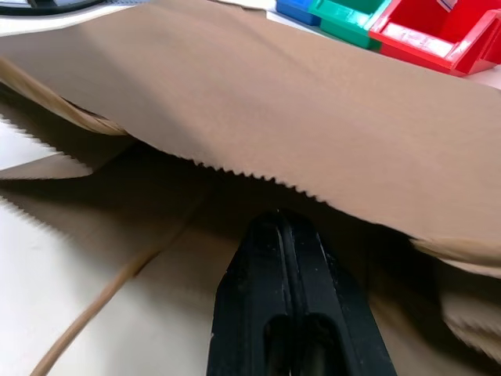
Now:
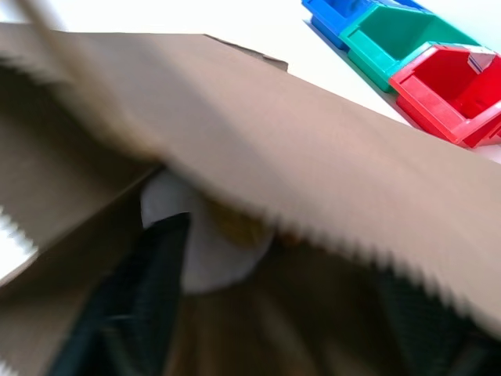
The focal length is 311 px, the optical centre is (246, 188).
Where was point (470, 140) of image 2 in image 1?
[466, 63]
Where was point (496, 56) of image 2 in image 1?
out of view
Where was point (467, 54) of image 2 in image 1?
out of view
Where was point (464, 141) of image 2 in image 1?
[461, 64]
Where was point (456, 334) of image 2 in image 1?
on the gripper
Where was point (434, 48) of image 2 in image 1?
out of view
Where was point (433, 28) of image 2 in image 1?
out of view
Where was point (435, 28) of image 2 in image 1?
out of view
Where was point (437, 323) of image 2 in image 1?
on the gripper
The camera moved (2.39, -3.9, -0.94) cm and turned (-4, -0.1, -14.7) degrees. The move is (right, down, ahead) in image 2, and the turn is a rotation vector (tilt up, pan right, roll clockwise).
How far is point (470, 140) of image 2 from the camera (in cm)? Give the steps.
Match in image 1: (466, 63)
Lens distortion: small
With the camera's turn undone = (466, 63) rotated by (4, 0.1, 14.7) degrees = (500, 100)
Parallax in y = 100 - 140 = -40 px
Pixels from centre = 100 - 188 = -88 px
Depth = (focal length × move down - pixels from centre × move ahead) / parallax = (311 × (-3.9) - (-88) × (-0.94)) / (-40) = (-1212.9 - 82.72) / (-40) = -1295.62 / (-40) = 32.4 cm
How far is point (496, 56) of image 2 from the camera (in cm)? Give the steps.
Match in image 1: out of view, so can't triangulate
Depth ≈ 40.8 cm
